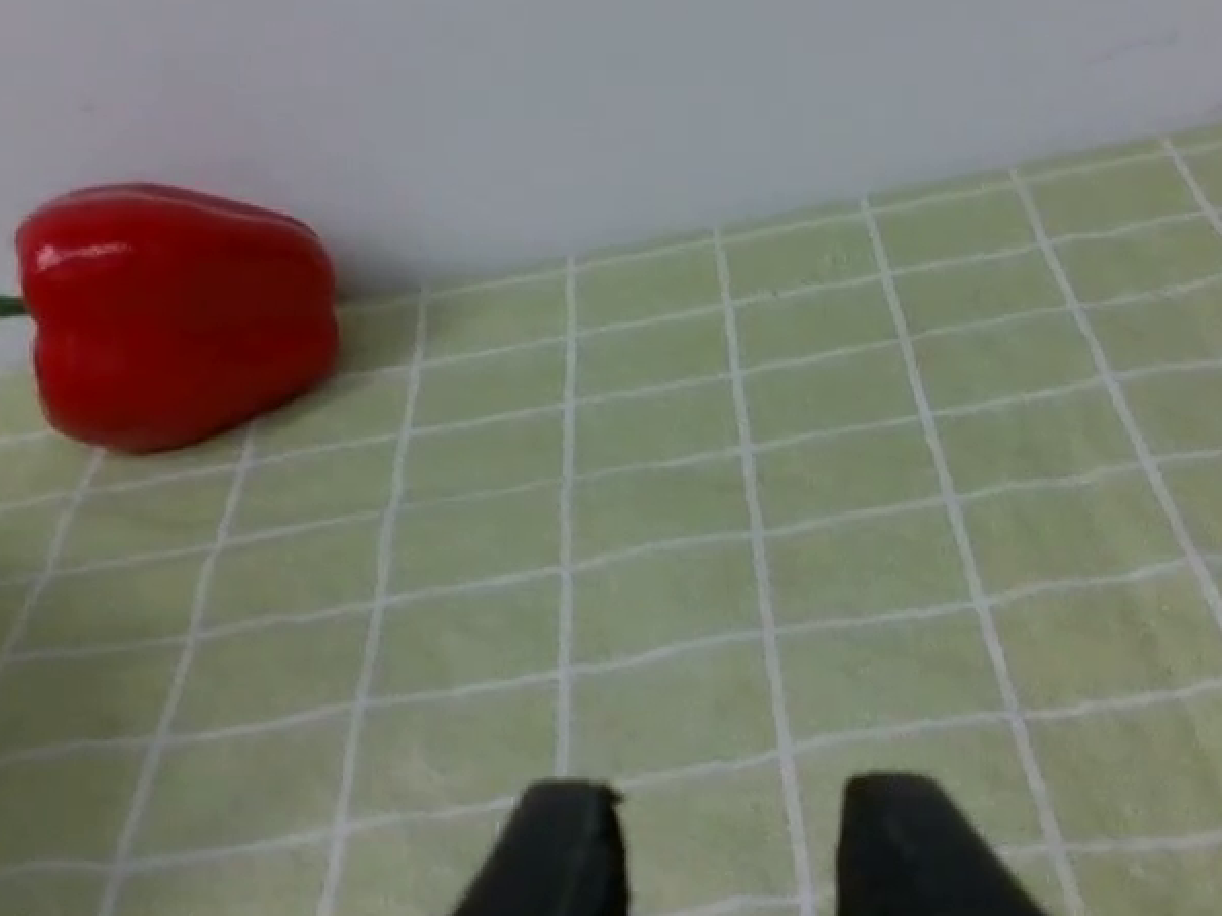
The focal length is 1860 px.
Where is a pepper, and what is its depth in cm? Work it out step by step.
Position in the image: (179, 282)
Edges: (36, 367), (311, 229)
Size in pixels = √((311 − 36)² + (367 − 229)²) = 308 px
Real size ≈ 8.9 cm
Distance = focal length × real size / size in pixels = 1860 × 8.9 / 308 = 53.7 cm
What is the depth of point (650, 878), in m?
0.37
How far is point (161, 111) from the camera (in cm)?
57.7
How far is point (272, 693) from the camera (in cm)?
44.4
